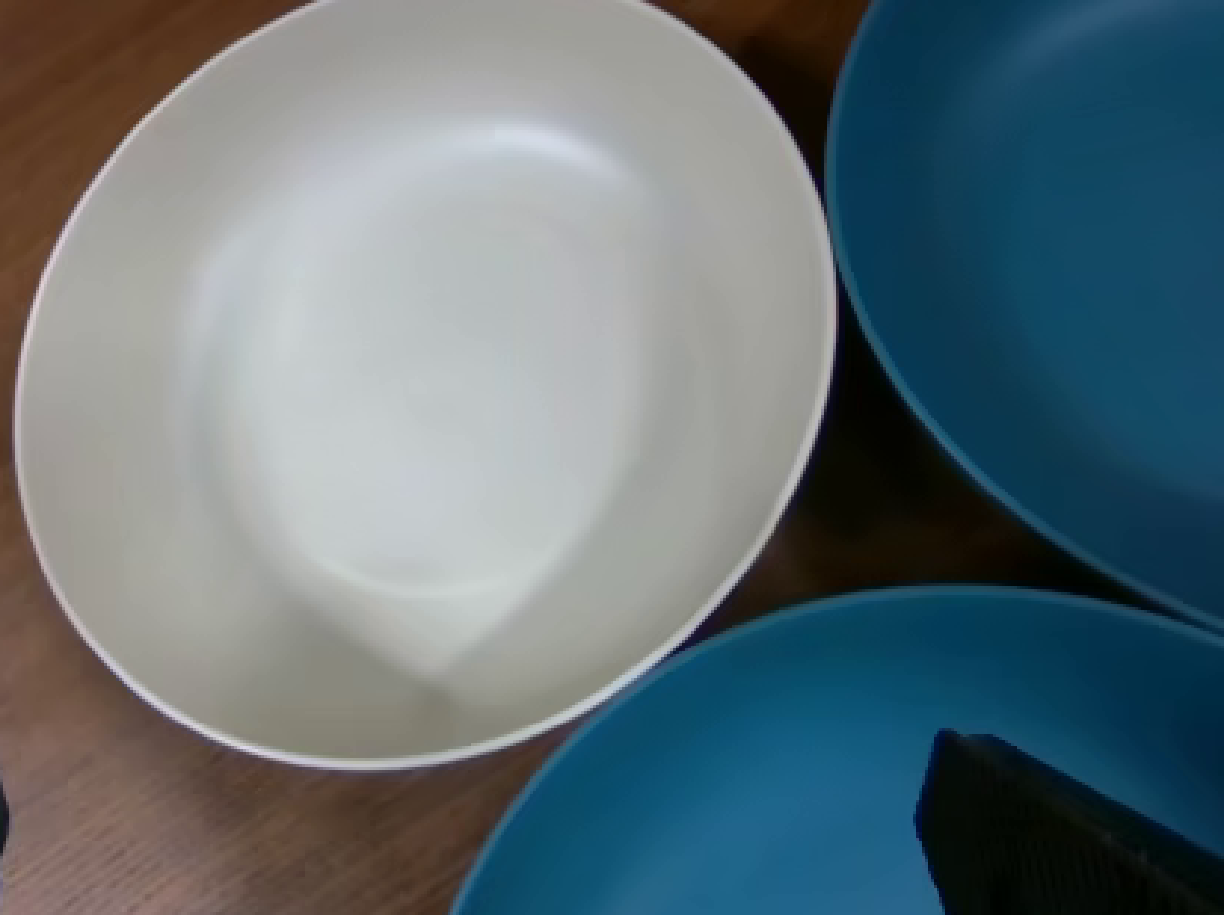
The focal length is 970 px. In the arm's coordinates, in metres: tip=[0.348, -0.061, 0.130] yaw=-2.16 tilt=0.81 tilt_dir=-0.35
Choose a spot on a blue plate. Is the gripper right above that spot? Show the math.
Blue plate: at (709, 836)
Going straight down, the gripper lands at: (616, 775)
Offset right in the picture ≈ 0.016 m
Offset up in the picture ≈ -0.012 m
Picture right, in the arm's axes = (cos(yaw), sin(yaw)) = (cos(-2.16), sin(-2.16)) = (-0.556, -0.831)
Picture up, in the arm's axes = (-sin(yaw), cos(yaw)) = (0.831, -0.556)
Move = offset right × picture right + offset up × picture up = 0.016 × (-0.556, -0.831) + (-0.012) × (0.831, -0.556) = (-0.019, -0.007) m
Target = tip + move = (0.348, -0.061) + (-0.019, -0.007) = (0.329, -0.068) m
Length of the move = √((-0.019)² + (-0.007)²) = 0.02025 m
Lined up (within 0.02 m)? 0.02025 ≥ 0.02, so no
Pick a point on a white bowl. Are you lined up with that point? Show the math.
White bowl: at (431, 327)
Going straight down, the gripper lands at: (616, 775)
Offset right in the picture ≈ -0.053 m
Offset up in the picture ≈ 0.121 m
Picture right, in the arm's axes = (cos(yaw), sin(yaw)) = (cos(-2.16), sin(-2.16)) = (-0.556, -0.831)
Picture up, in the arm's axes = (-sin(yaw), cos(yaw)) = (0.831, -0.556)
Move = offset right × picture right + offset up × picture up = -0.053 × (-0.556, -0.831) + 0.121 × (0.831, -0.556) = (0.130, -0.023) m
Target = tip + move = (0.348, -0.061) + (0.130, -0.023) = (0.478, -0.084) m
Length of the move = √(0.130² + (-0.023)²) = 0.132 m
Lined up (within 0.02 m)? 0.132 ≥ 0.02, so no
